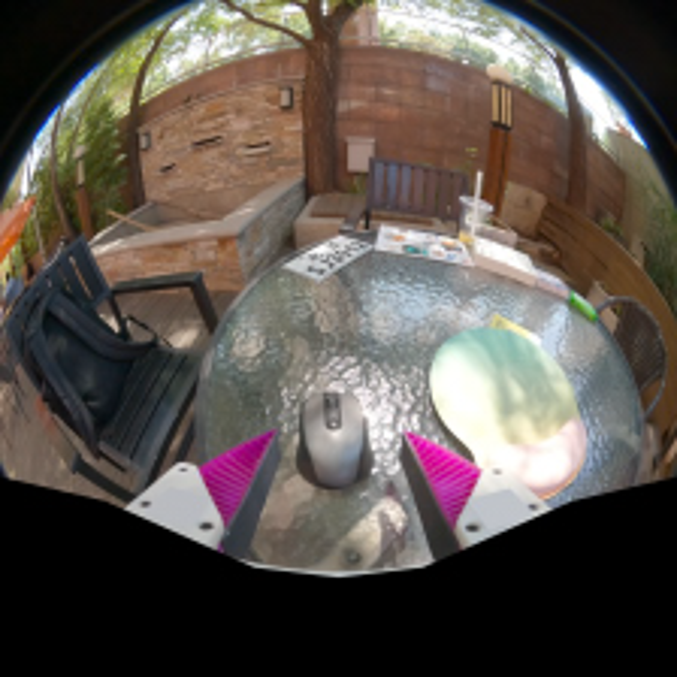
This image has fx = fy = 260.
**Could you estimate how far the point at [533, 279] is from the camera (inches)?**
17.4 inches

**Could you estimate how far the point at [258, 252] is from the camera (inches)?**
70.3 inches

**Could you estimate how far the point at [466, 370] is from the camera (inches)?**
11.2 inches

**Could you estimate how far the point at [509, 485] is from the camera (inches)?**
2.9 inches

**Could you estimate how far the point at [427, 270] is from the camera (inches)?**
18.1 inches

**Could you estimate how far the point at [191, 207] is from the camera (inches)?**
118.8 inches

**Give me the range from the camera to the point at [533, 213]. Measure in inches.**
102.0 inches

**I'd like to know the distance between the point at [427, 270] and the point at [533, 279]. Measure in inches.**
10.0 inches

